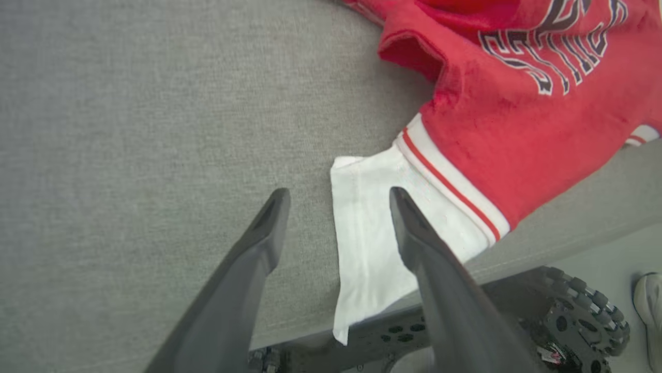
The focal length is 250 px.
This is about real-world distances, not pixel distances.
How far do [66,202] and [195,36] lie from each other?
0.369 feet

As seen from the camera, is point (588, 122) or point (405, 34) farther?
point (588, 122)

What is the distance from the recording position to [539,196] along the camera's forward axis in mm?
162

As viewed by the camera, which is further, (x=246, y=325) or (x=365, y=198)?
(x=365, y=198)

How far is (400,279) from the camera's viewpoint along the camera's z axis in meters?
0.156

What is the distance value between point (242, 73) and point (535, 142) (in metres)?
0.195

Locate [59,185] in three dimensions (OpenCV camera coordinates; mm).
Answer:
(-139, 4, 124)

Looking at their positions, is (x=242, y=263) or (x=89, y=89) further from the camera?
(x=89, y=89)

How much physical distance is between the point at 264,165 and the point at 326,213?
0.046 meters

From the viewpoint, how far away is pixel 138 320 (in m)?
0.131

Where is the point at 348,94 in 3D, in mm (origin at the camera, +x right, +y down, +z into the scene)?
(11, -52, 158)

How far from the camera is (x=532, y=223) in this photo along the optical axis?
184mm

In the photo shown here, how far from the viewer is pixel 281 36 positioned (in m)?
0.153

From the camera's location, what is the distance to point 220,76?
5.66 inches

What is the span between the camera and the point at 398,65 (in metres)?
0.167

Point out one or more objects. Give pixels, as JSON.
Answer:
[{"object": "dark perforated plate", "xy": [372, 336]}, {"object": "wheel", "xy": [584, 316]}]

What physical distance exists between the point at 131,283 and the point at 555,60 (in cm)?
30.4

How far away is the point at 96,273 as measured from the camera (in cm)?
12.6
